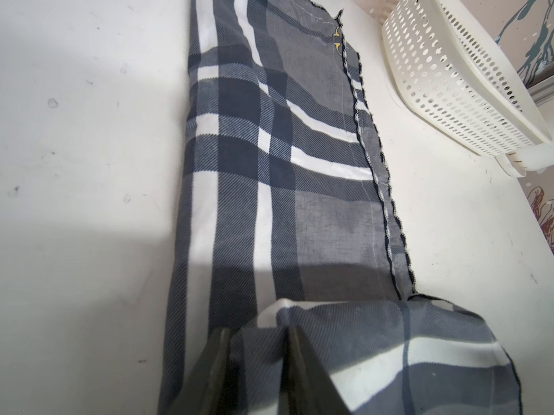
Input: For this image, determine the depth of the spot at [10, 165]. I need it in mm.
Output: 95 mm.
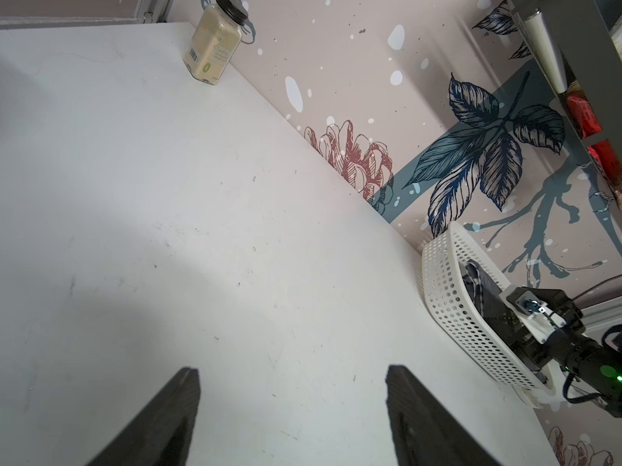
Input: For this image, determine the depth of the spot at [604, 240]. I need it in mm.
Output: 676 mm.
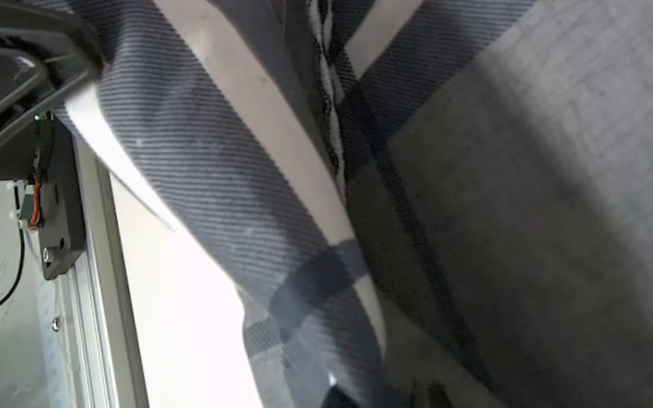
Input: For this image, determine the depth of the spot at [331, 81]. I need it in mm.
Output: 153 mm.
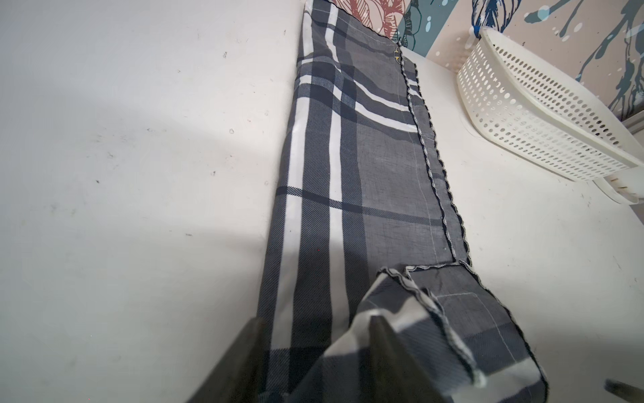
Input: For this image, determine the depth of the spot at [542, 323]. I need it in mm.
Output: 240 mm.
